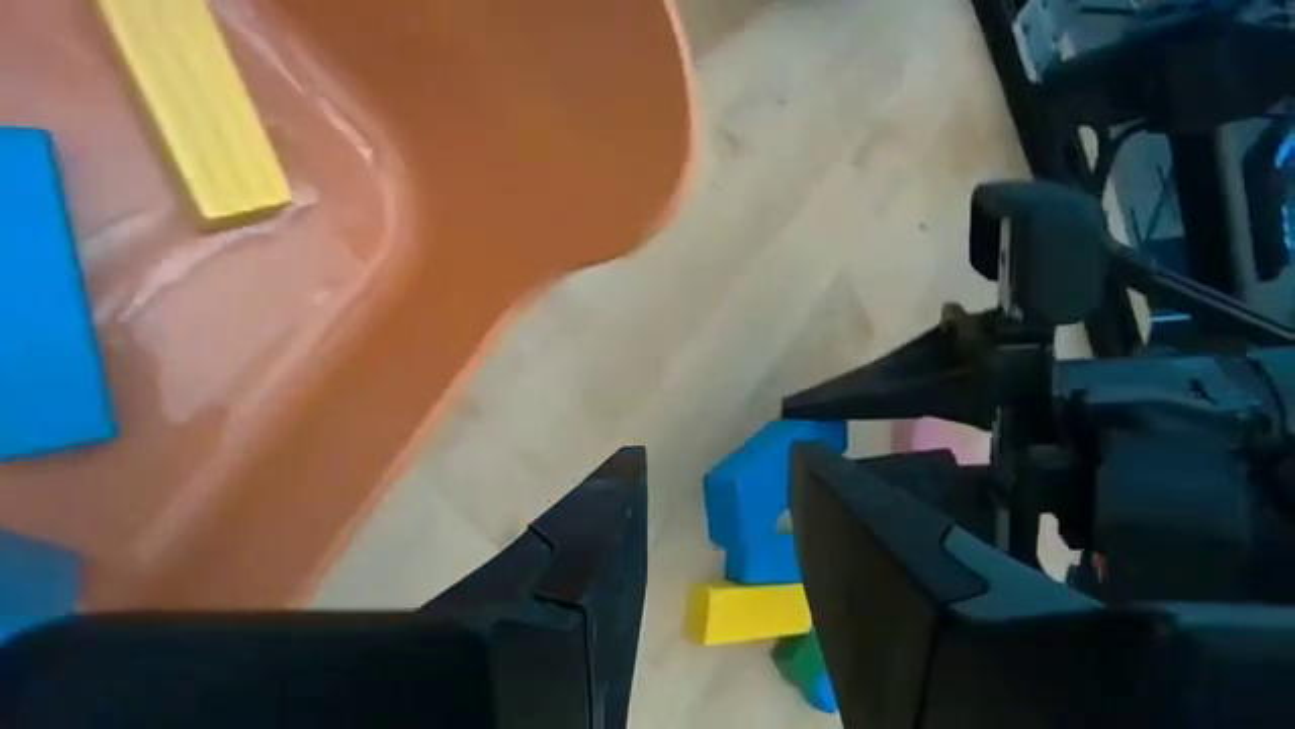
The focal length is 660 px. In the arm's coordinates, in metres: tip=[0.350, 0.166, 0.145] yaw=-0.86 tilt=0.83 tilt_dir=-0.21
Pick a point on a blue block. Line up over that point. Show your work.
Blue block: pixel (55, 412)
Going straight down, the gripper lands at: (401, 465)
Offset right in the image ≈ -0.087 m
Offset up in the image ≈ 0.014 m
Image right, in the arm's axes = (cos(yaw), sin(yaw)) = (cos(-0.86), sin(-0.86)) = (0.652, -0.758)
Image up, in the arm's axes = (-sin(yaw), cos(yaw)) = (0.758, 0.652)
Move = offset right · image right + offset up · image up = -0.087 · (0.652, -0.758) + 0.014 · (0.758, 0.652) = (-0.046, 0.075) m
New position = tip + move = (0.350, 0.166) + (-0.046, 0.075) = (0.304, 0.241) m
Distance to move = √((-0.046)² + 0.075²) = 0.088 m
Lined up to begin with (within 0.02 m)? 0.088 ≥ 0.02, so no
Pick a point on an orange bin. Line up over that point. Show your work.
Orange bin: pixel (478, 122)
Going straight down, the gripper lands at: (401, 465)
Offset right in the image ≈ -0.002 m
Offset up in the image ≈ 0.098 m
Image right, in the arm's axes = (cos(yaw), sin(yaw)) = (cos(-0.86), sin(-0.86)) = (0.652, -0.758)
Image up, in the arm's axes = (-sin(yaw), cos(yaw)) = (0.758, 0.652)
Move = offset right · image right + offset up · image up = -0.002 · (0.652, -0.758) + 0.098 · (0.758, 0.652) = (0.073, 0.065) m
New position = tip + move = (0.350, 0.166) + (0.073, 0.065) = (0.423, 0.231) m
Distance to move = √(0.073² + 0.065²) = 0.098 m
Lined up to begin with (within 0.02 m)? 0.098 ≥ 0.02, so no
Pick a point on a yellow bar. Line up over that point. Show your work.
Yellow bar: pixel (168, 37)
Going straight down, the gripper lands at: (401, 465)
Offset right in the image ≈ -0.073 m
Offset up in the image ≈ 0.112 m
Image right, in the arm's axes = (cos(yaw), sin(yaw)) = (cos(-0.86), sin(-0.86)) = (0.652, -0.758)
Image up, in the arm's axes = (-sin(yaw), cos(yaw)) = (0.758, 0.652)
Move = offset right · image right + offset up · image up = -0.073 · (0.652, -0.758) + 0.112 · (0.758, 0.652) = (0.037, 0.128) m
New position = tip + move = (0.350, 0.166) + (0.037, 0.128) = (0.387, 0.294) m
Distance to move = √(0.037² + 0.128²) = 0.133 m
Lined up to begin with (within 0.02 m)? 0.133 ≥ 0.02, so no
